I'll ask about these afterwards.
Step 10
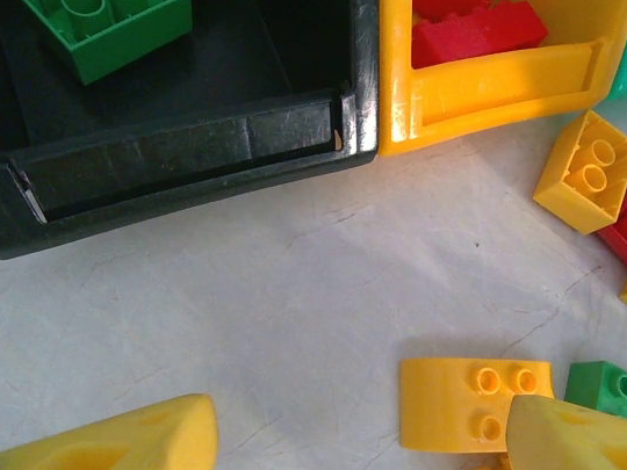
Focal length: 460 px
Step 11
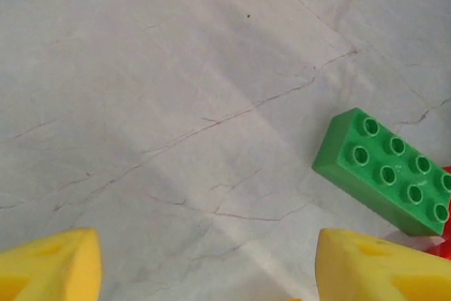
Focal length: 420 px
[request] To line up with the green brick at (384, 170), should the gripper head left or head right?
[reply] right
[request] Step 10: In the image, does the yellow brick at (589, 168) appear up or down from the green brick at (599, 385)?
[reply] up
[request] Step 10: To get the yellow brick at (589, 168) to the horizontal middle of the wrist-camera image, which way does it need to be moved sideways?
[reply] left
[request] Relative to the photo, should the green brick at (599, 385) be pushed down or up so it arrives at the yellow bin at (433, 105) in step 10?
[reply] up
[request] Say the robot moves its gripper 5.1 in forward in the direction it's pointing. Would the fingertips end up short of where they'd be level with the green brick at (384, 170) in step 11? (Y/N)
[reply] N
